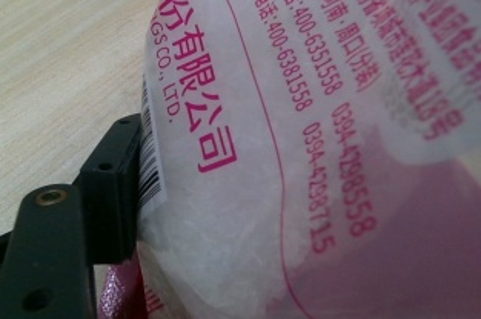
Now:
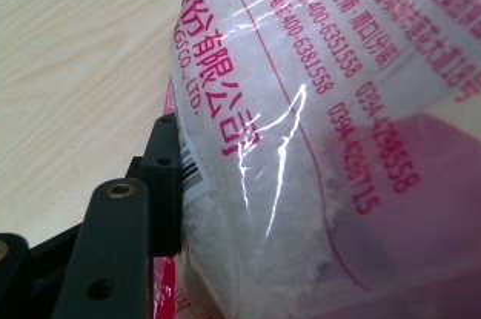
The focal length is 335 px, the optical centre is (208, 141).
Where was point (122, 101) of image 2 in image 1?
[9, 49]
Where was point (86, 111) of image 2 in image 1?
out of view
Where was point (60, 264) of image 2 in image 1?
on the gripper
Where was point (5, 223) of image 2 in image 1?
out of view
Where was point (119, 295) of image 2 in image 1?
on the gripper
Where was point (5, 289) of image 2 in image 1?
on the gripper
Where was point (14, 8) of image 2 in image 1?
out of view
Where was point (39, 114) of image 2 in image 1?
out of view
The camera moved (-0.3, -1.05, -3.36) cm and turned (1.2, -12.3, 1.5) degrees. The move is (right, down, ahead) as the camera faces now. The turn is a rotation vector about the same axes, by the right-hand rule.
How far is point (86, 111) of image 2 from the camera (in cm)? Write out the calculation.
Same point in image 1: out of view, so can't triangulate
Depth by eye ≈ 17.4 cm
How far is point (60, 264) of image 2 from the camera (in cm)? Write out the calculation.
Same point in image 1: it moves with the camera, so can't triangulate
Depth by eye ≈ 6.4 cm
